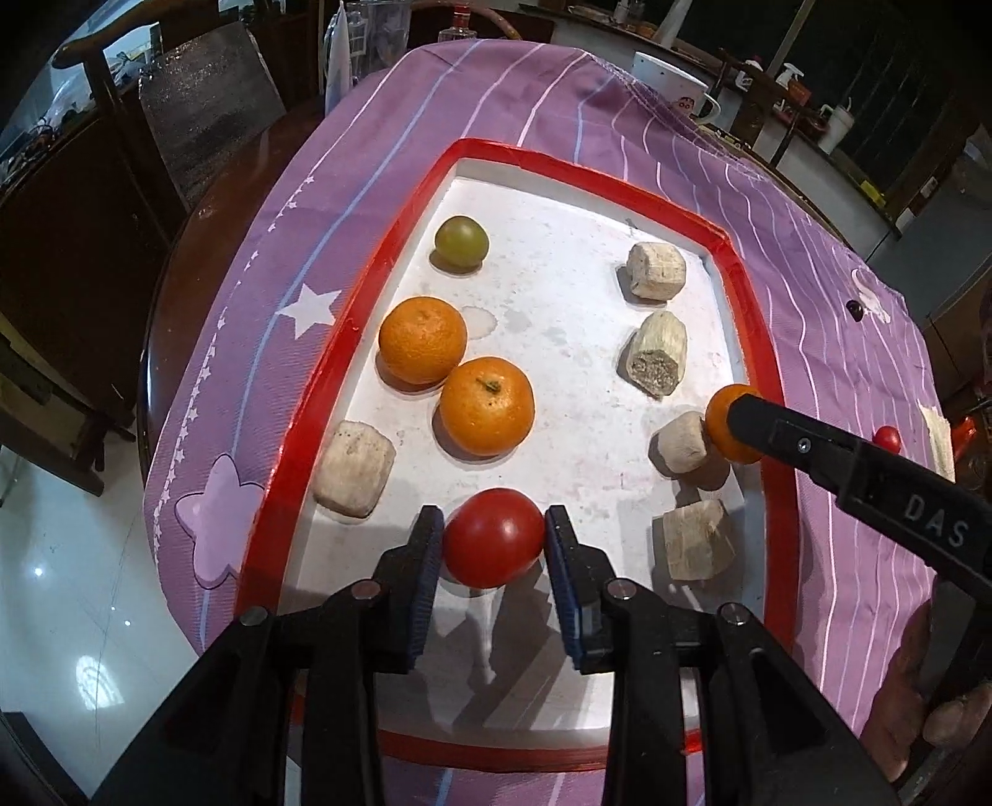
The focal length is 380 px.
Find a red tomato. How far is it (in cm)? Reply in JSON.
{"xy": [494, 538], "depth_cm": 10.4}
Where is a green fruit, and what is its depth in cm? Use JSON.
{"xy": [459, 242], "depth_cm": 16.8}
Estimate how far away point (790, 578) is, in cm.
12.0
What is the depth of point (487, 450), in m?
0.131
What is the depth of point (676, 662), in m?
0.053
